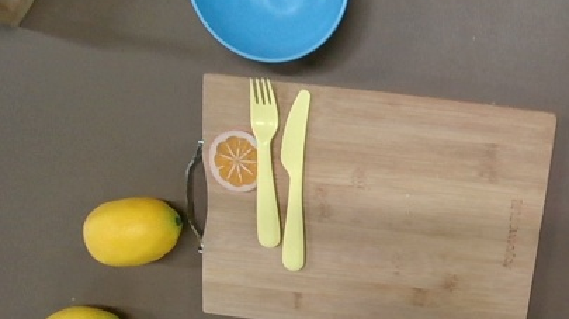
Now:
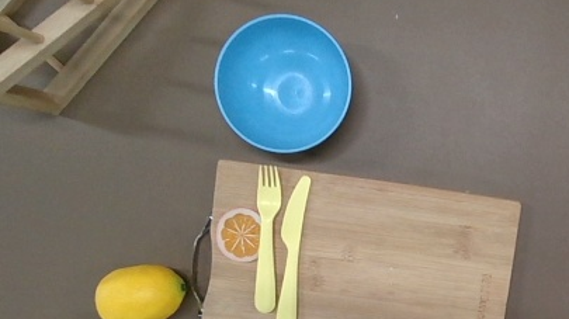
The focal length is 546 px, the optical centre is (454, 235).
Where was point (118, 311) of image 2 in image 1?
[109, 249]
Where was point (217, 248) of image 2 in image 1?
[211, 176]
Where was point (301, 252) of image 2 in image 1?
[305, 178]
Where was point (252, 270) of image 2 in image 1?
[252, 200]
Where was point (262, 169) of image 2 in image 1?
[253, 83]
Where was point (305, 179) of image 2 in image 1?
[304, 93]
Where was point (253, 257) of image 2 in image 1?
[252, 186]
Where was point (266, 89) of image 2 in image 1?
out of view
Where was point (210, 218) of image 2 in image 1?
[200, 143]
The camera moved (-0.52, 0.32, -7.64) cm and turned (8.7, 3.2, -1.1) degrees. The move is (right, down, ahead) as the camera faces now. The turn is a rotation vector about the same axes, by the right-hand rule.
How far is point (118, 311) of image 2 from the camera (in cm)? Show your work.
In image 1: (109, 249)
Lens distortion: small
Without the rotation = (109, 249) rotated by (-8.7, -3.2, 1.1) degrees = (58, 328)
Shift in x = 58 − 118 = -60 px
Pixels from centre = 58 − 454 = -396 px
Depth = (focal length × move right − pixels from centre × move ahead) / shift = (546 × (-0.52) − (-396) × (-7.64)) / (-60) = (-283.92 − 3025.44) / (-60) = -3309.36 / (-60) = 55.2 cm
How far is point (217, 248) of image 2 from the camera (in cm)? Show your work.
In image 1: (211, 176)
Lens distortion: small
Without the rotation = (211, 176) rotated by (-8.7, -3.2, 1.1) degrees = (175, 254)
Shift in x = 175 − 217 = -42 px
Pixels from centre = 175 − 454 = -279 px
Depth = (focal length × move right − pixels from centre × move ahead) / shift = (546 × (-0.52) − (-279) × (-7.64)) / (-42) = (-283.92 − 2131.56) / (-42) = -2415.48 / (-42) = 57.5 cm
